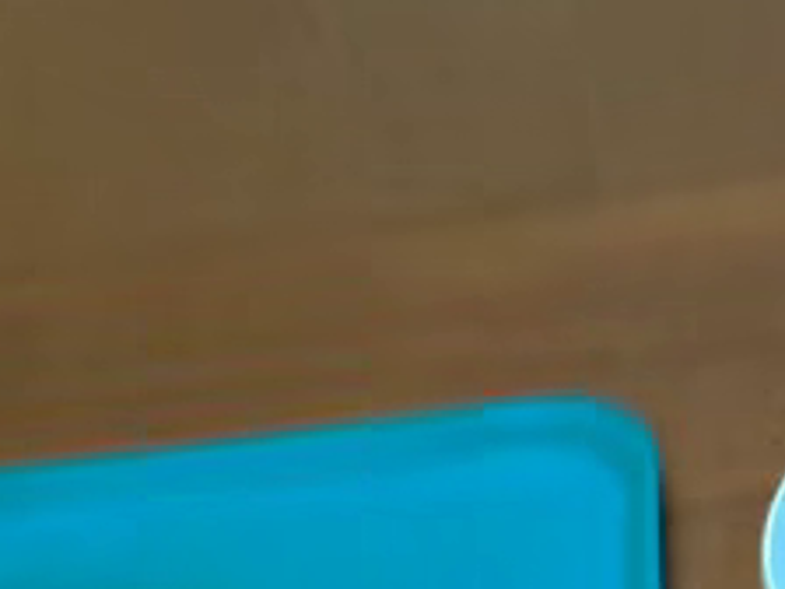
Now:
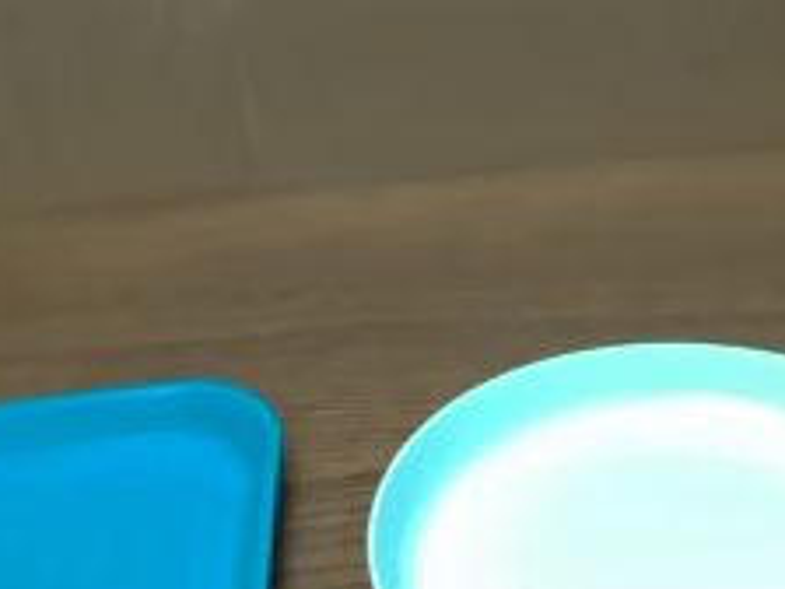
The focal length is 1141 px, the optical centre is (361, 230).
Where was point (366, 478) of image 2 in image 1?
[745, 494]
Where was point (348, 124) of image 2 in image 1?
[690, 118]
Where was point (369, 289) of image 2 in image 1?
[727, 291]
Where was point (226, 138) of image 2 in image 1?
[565, 140]
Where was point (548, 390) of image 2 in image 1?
out of view
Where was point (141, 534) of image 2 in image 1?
[527, 547]
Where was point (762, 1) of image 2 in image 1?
out of view
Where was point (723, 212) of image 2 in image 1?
out of view
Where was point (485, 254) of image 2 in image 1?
out of view
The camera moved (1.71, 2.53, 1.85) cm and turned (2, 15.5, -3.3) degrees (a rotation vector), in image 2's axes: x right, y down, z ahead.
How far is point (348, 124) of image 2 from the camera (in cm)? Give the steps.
In image 1: (690, 118)
Lens distortion: small
Without the rotation = (690, 118) rotated by (-2, -15.5, 3.3) degrees = (377, 172)
Parallax in y = 172 - 124 = 48 px
Pixels from centre = 172 - 230 = -58 px
Depth = (focal length * move down - pixels from centre * move ahead) / parallax = (1141 * 2.53 - (-58) * 1.85) / 48 = (2886.73 - (-107.3)) / 48 = 2994.03 / 48 = 62.4 cm
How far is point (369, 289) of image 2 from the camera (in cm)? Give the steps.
In image 1: (727, 291)
Lens distortion: small
Without the rotation = (727, 291) rotated by (-2, -15.5, 3.3) degrees = (402, 339)
Parallax in y = 339 - 289 = 50 px
Pixels from centre = 339 - 230 = 109 px
Depth = (focal length * move down - pixels from centre * move ahead) / parallax = (1141 * 2.53 - 109 * 1.85) / 50 = (2886.73 - 201.65) / 50 = 2685.08 / 50 = 53.7 cm
